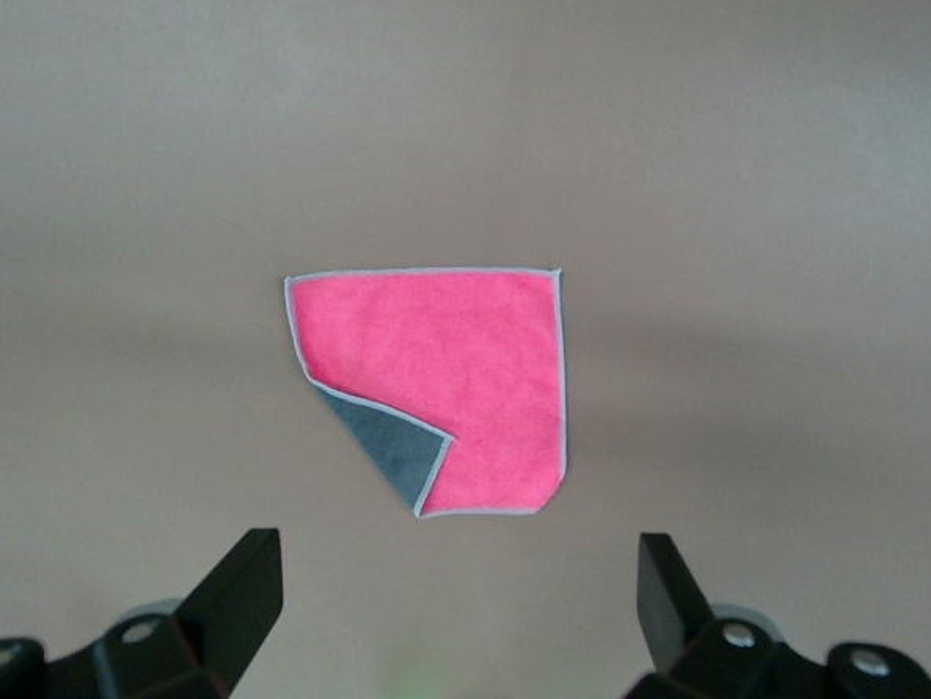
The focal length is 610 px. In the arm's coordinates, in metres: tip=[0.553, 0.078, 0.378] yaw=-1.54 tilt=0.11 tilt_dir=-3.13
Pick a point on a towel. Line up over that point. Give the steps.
Towel: at (437, 362)
Spot straight below the gripper: (490, 297)
Error right in the picture: about -0.049 m
Error up in the picture: about -0.059 m
Picture right, in the arm's axes = (cos(yaw), sin(yaw)) = (cos(-1.54), sin(-1.54)) = (0.031, -1.000)
Picture up, in the arm's axes = (-sin(yaw), cos(yaw)) = (1.000, 0.031)
Move = error right * picture right + error up * picture up = -0.049 * (0.031, -1.000) + (-0.059) * (1.000, 0.031) = (-0.061, 0.047) m
Goal = tip + move = (0.553, 0.078) + (-0.061, 0.047) = (0.492, 0.125) m
Length of the move = sqrt((-0.061)^2 + 0.047^2) = 0.077 m
Already lined up (within 0.02 m)? 0.077 >= 0.02, so no
